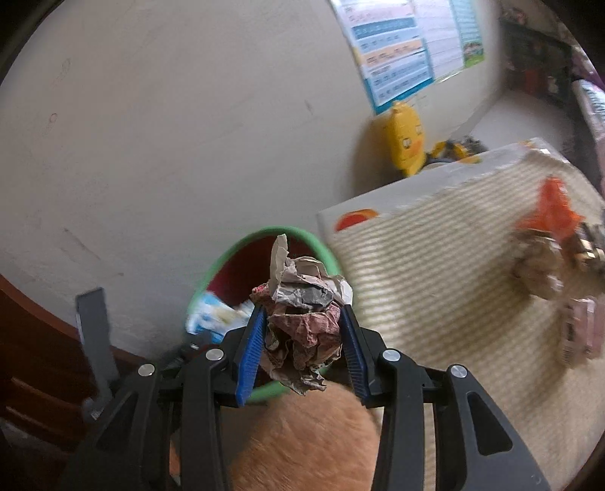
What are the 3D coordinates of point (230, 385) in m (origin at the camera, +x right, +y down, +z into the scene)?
(-0.024, 0.044, 0.066)

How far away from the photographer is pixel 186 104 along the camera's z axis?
327mm

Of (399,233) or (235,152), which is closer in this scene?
(399,233)

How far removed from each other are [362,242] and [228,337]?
23.2cm

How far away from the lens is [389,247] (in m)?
0.28

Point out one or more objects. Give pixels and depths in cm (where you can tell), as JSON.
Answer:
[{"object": "pink packet", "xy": [579, 332]}, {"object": "yellow duck toy", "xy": [407, 140], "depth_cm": 57.7}, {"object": "orange wrapper", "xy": [552, 212]}, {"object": "crumpled paper ball", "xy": [303, 325], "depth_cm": 10.8}, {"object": "striped cloth", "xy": [435, 264], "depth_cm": 24.1}]

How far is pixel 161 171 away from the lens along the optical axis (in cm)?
37.5

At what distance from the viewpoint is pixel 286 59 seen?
0.37 m

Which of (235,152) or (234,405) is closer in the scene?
(234,405)

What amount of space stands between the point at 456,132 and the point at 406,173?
0.60m

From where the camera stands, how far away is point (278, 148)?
0.49 metres

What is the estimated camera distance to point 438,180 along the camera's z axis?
11.88 inches

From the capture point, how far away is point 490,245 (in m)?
0.22

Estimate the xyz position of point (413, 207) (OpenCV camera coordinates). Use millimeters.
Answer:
(153, -65, 293)

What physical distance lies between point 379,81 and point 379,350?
2.346 feet

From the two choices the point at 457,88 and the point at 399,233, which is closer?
the point at 399,233

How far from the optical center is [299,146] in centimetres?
51.9

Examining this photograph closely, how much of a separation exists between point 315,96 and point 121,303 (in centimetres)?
71.0
